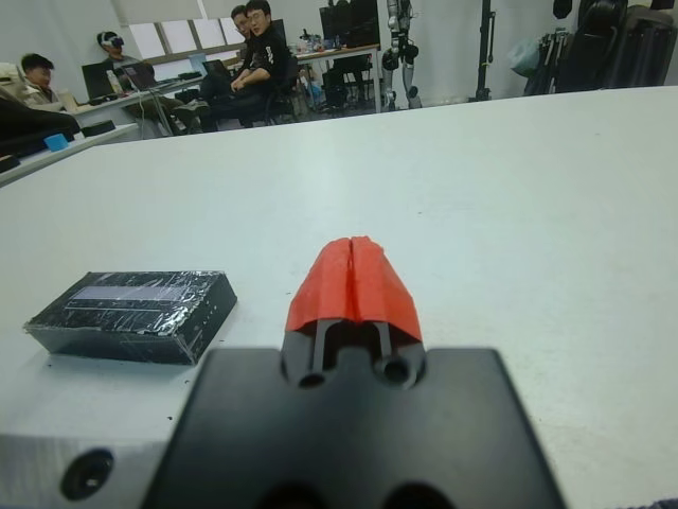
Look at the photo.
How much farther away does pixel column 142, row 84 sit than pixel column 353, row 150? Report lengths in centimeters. 169.0 cm
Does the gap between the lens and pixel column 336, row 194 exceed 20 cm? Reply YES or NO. YES
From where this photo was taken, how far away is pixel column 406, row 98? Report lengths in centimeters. 250.2 cm
